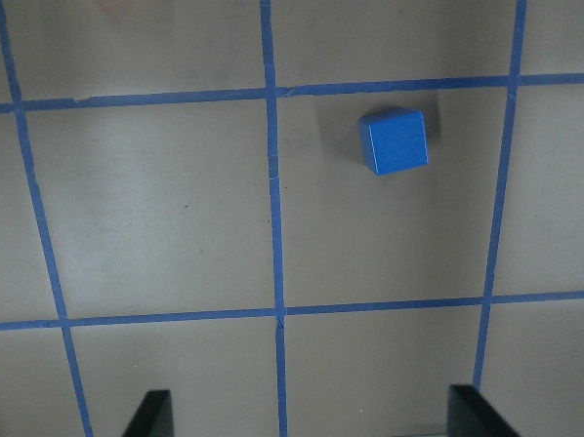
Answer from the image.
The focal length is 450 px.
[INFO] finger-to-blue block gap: 30.3 cm
